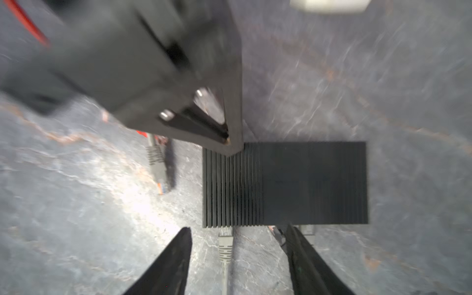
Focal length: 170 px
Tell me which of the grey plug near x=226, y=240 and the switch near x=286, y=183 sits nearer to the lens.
the switch
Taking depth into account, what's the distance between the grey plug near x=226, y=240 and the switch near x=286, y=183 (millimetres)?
79 millimetres
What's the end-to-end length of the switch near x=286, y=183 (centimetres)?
13.7 centimetres
